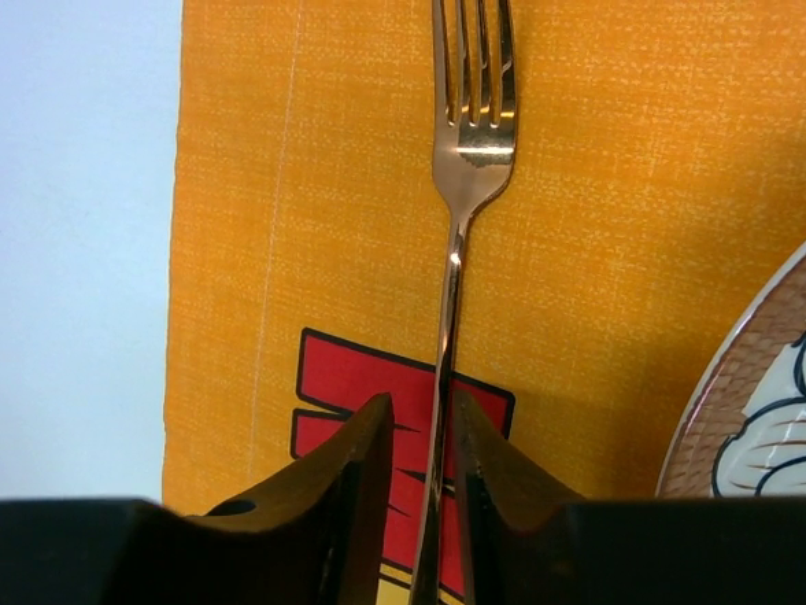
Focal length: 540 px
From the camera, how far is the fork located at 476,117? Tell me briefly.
Relative to the camera, the fork located at 476,117 sits at a depth of 0.146 m.
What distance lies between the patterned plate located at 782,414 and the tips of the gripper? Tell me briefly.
The distance separating the patterned plate located at 782,414 from the fingertips is 0.085 m.
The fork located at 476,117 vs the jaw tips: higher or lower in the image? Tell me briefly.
In the image, the fork located at 476,117 appears higher than the jaw tips.
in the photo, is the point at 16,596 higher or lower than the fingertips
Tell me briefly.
The point at 16,596 is lower in the photo.
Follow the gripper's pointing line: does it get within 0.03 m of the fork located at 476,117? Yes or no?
no
